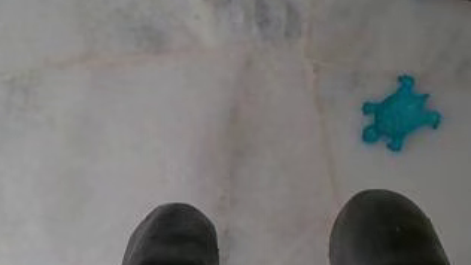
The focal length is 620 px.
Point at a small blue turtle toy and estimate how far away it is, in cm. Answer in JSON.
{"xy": [401, 112], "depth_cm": 69.6}
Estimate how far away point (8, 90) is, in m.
0.685
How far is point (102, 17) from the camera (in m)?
0.702
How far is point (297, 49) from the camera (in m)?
0.710
